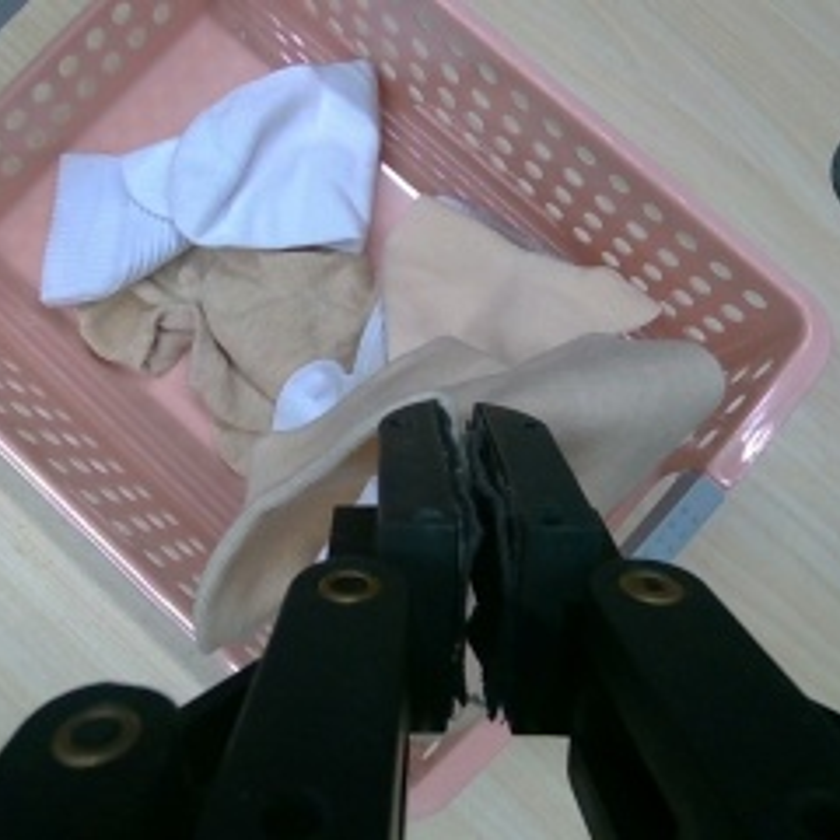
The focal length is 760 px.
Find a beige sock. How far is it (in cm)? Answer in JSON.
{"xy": [488, 292], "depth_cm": 28.0}
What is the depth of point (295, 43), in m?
0.333
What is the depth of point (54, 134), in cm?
32.1
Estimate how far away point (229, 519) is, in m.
0.318
